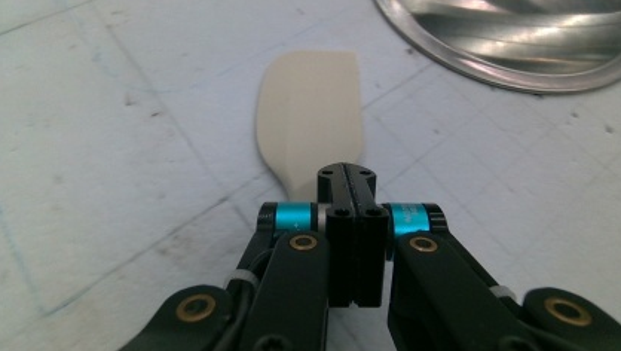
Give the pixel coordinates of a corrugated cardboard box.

I don't see a corrugated cardboard box.

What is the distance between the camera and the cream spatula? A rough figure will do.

About 5 inches.

